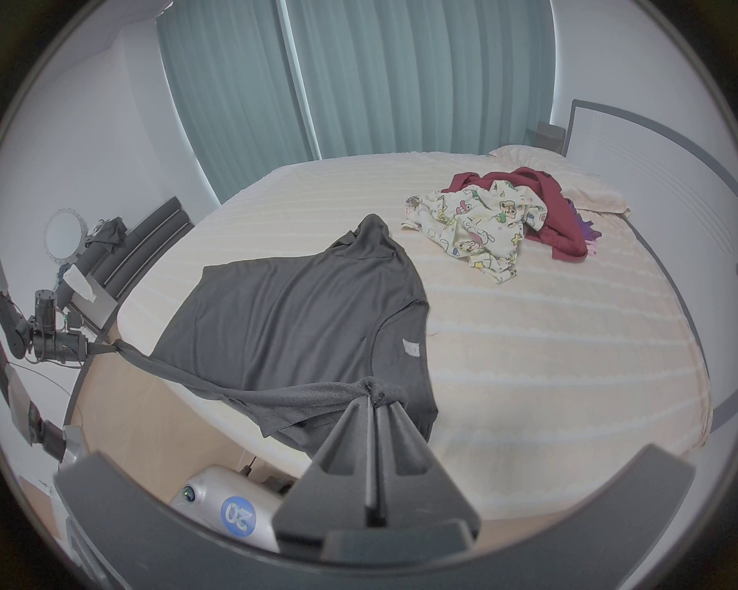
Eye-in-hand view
the depth at pixel 515,220? -> 34.0 centimetres.
How far is pixel 511,322 from where the picture was taken? -> Maybe 27.8 centimetres.
Say the depth of pixel 351,377. -> About 25.9 centimetres.
depth from camera for pixel 378,317 -> Pixel 378,317 sits about 32.1 centimetres away.
Depth estimate for pixel 339,153, please. -> I'd say 142.9 centimetres.
At what distance from the camera does pixel 398,257 appear? -> Somewhere near 39.9 centimetres.
In the actual world, pixel 515,220 is how far from pixel 398,257? -> Roughly 26.2 centimetres in a straight line.
What's the camera depth reading for pixel 312,265? -> The depth is 42.6 centimetres.
